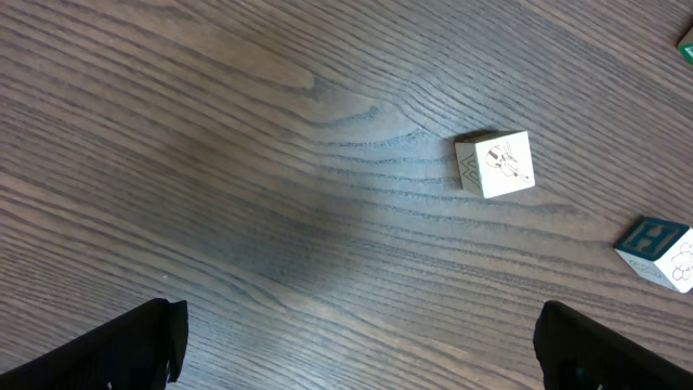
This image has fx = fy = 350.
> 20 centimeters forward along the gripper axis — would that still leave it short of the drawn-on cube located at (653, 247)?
no
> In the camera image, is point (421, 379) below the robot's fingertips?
yes
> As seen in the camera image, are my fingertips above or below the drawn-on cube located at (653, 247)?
below
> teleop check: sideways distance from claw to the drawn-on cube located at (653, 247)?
right: 18.9 centimeters
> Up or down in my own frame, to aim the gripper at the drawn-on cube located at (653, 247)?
down
